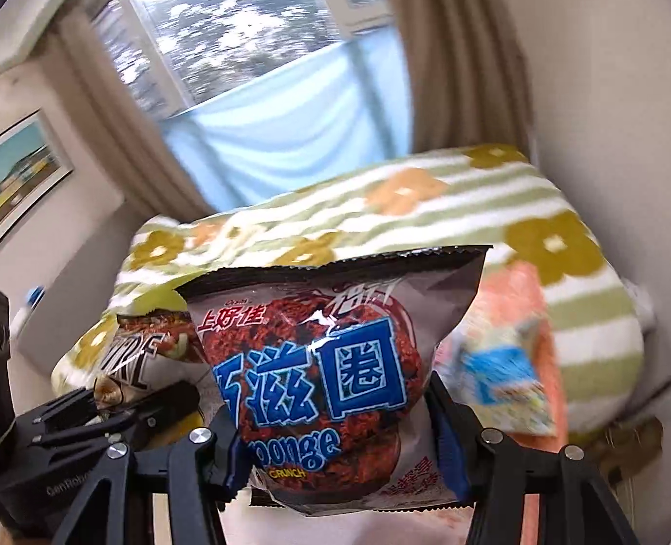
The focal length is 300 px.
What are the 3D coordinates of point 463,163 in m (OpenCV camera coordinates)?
(0.468, -0.414, 0.990)

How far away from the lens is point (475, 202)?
803 mm

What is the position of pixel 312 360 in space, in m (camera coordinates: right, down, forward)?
(-0.006, 0.023, 0.074)

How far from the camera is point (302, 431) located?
7.1 cm

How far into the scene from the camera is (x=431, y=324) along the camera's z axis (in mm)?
75

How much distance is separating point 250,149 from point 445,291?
162.6 cm

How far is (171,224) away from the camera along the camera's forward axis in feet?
4.603

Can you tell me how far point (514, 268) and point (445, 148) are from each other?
106.1cm

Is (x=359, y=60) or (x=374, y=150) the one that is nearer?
(x=359, y=60)

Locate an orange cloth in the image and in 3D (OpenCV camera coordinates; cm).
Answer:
(523, 300), at (22.9, 3.0, 31.2)

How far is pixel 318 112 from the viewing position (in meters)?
1.329

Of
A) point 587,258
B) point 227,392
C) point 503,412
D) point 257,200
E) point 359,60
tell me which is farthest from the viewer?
point 257,200

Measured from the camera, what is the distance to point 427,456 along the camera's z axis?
0.074 metres

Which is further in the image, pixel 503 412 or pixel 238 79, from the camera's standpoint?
pixel 238 79

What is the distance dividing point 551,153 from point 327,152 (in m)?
1.063

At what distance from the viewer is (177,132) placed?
55.02 inches

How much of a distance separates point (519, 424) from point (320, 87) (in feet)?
4.874

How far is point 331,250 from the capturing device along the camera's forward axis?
89.0cm
